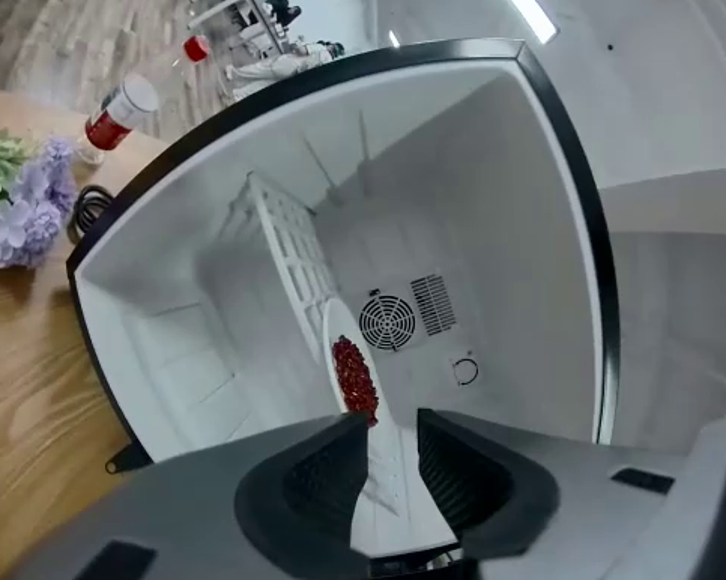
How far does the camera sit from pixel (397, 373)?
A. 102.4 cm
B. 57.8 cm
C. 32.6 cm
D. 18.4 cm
C
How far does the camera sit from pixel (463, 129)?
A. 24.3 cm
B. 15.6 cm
B
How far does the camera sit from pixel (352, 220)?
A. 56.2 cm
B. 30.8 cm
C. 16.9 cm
B
